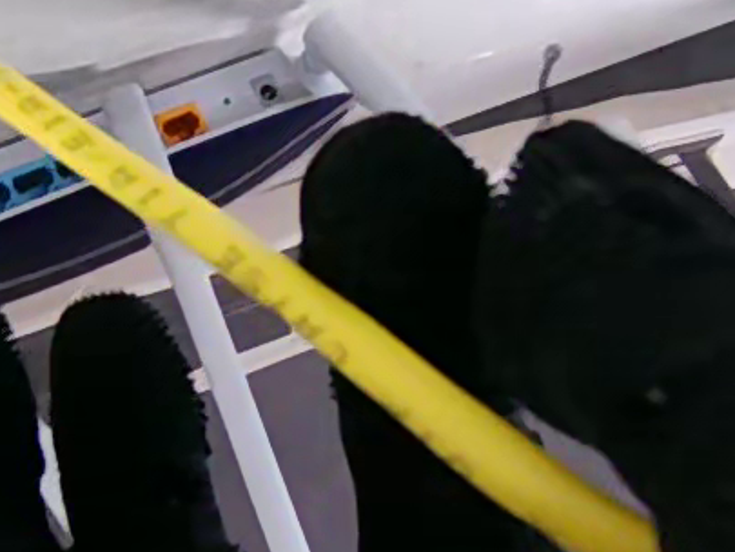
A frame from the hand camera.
Query: I want the one farther from the camera, the spot at pixel (19, 9) or the spot at pixel (360, 91).
Result: spot at pixel (360, 91)
Query: Along the viewing direction, how far away is the spot at pixel (327, 19) (centimetres)?
Result: 33.5
Query: I need to know if the spot at pixel (89, 75) is closer than 23 centimetres to the camera. Reply YES or NO.
Result: NO
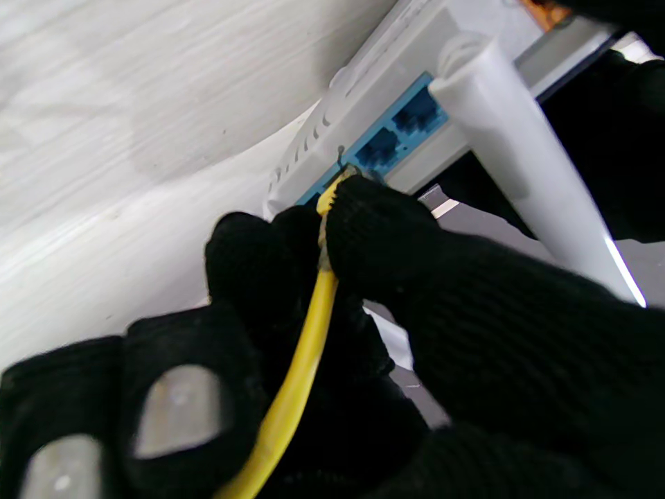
Query: I want the one farther from the camera, the spot at pixel (124, 212) or the spot at pixel (415, 48).
Result: spot at pixel (124, 212)
Query: Along the viewing direction, how far away is the white router located at (366, 103) (centimetres)?
Result: 11.4
Query: I need to know if the spot at pixel (182, 337) is closer than 3.4 centimetres to the camera. Reply YES or NO.
Result: NO
